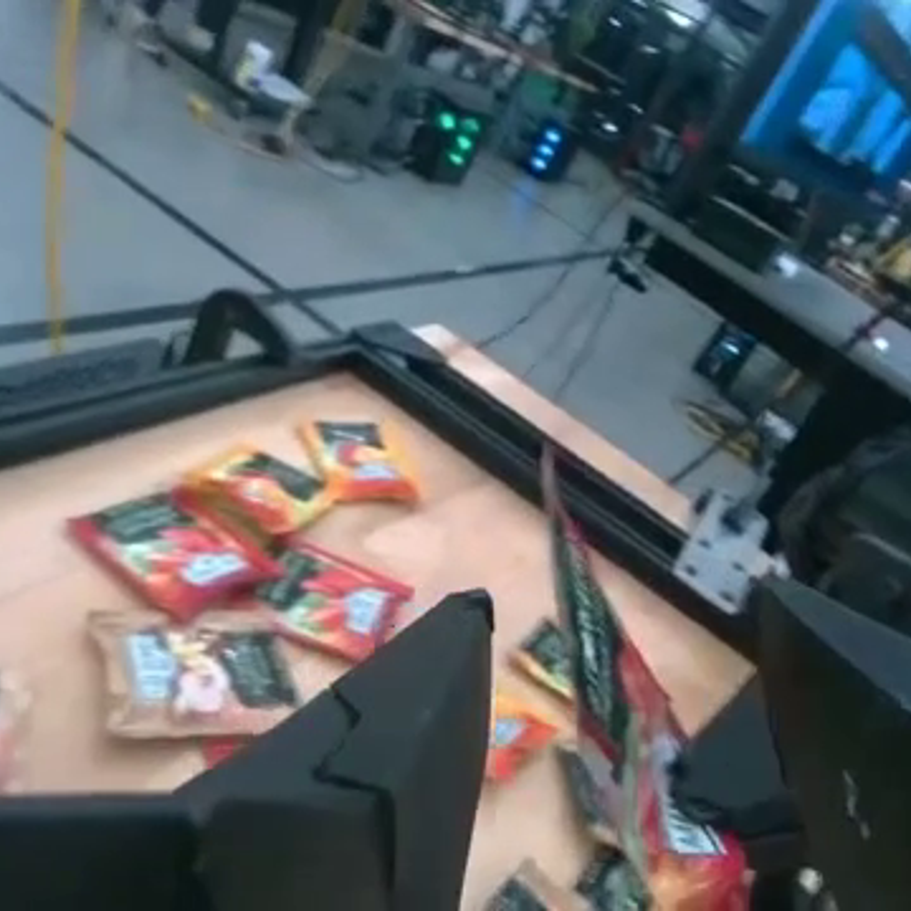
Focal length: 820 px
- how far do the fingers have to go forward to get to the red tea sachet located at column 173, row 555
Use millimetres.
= 236
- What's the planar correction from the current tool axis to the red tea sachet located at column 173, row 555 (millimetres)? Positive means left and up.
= [178, -110]
